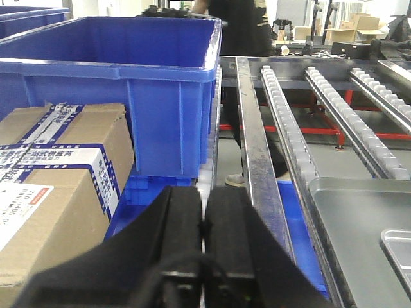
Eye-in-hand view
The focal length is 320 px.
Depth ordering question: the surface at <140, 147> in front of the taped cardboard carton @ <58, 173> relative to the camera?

no

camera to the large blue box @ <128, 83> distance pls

Looks like 39.4 cm.

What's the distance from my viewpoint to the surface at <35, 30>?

The surface at <35, 30> sits about 57.5 cm away.

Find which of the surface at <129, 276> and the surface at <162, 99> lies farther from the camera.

That's the surface at <162, 99>.

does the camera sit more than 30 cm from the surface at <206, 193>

yes

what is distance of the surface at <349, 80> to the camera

About 103.2 cm from the camera.

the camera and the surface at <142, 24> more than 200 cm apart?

no

